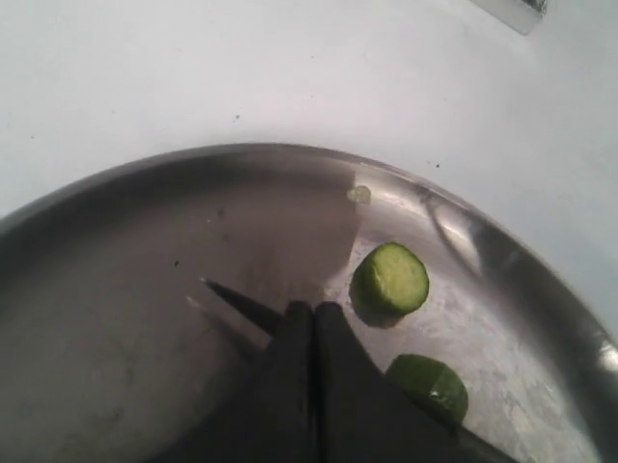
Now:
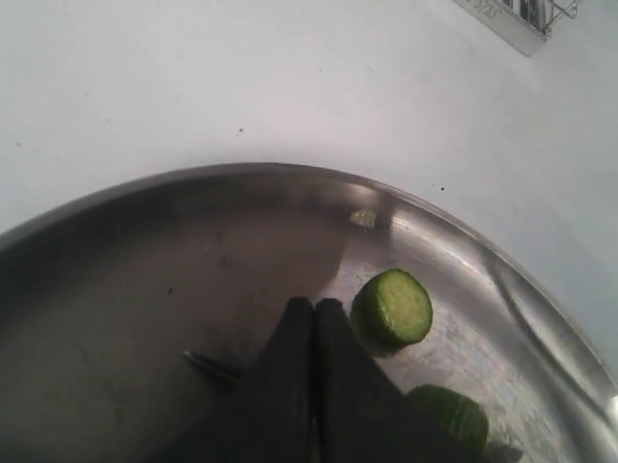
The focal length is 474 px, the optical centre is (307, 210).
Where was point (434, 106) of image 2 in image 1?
[428, 87]
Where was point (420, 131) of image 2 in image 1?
[415, 111]
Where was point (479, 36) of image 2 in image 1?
[473, 18]
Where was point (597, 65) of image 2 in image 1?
[597, 39]
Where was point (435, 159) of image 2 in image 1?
[432, 136]
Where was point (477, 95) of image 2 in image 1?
[472, 74]
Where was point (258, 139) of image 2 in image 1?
[256, 125]
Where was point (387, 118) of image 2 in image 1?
[382, 100]
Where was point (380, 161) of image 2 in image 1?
[376, 140]
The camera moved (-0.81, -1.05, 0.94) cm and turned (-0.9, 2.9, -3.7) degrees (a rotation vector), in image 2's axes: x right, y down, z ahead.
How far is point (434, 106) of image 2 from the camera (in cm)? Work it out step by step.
In image 1: (428, 87)
Lens distortion: small
Corrected for the turn = (428, 87) rotated by (0.9, -2.9, 3.7) degrees = (411, 88)
Parallax in x = 411 − 434 = -23 px
Pixels from centre = 411 − 307 = 104 px
Depth = (focal length × move right − pixels from centre × move ahead) ÷ parallax = (474 × (-0.81) − 104 × 0.94) ÷ (-23) = (-383.94 − 97.76) ÷ (-23) = -481.7 ÷ (-23) = 20.9 cm
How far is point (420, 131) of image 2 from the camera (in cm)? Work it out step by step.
In image 1: (415, 111)
Lens distortion: small
Corrected for the turn = (415, 111) rotated by (0.9, -2.9, 3.7) degrees = (397, 111)
Parallax in x = 397 − 420 = -23 px
Pixels from centre = 397 − 307 = 90 px
Depth = (focal length × move right − pixels from centre × move ahead) ÷ parallax = (474 × (-0.81) − 90 × 0.94) ÷ (-23) = (-383.94 − 84.6) ÷ (-23) = -468.54 ÷ (-23) = 20.4 cm
